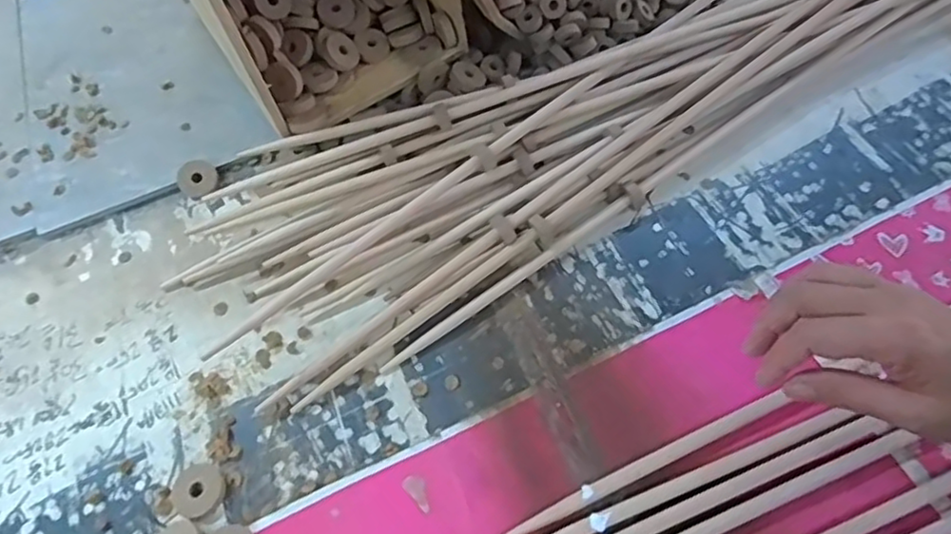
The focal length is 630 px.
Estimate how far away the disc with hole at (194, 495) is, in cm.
45.2
